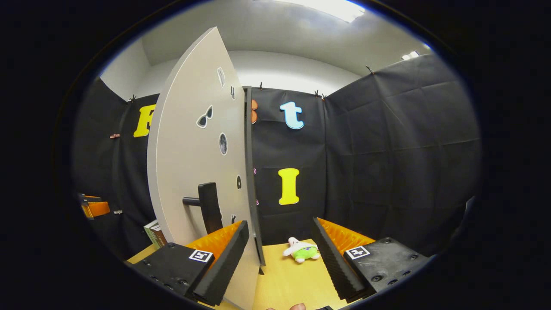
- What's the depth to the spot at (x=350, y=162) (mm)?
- Around 928 mm.
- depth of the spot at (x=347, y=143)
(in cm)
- Around 95.6 cm.
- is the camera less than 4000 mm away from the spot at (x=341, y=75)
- Yes.
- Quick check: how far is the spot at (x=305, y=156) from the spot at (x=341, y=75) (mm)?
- Around 1560 mm.
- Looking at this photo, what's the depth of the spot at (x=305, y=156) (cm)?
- Around 110.1 cm.
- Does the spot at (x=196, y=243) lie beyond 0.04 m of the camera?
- Yes.
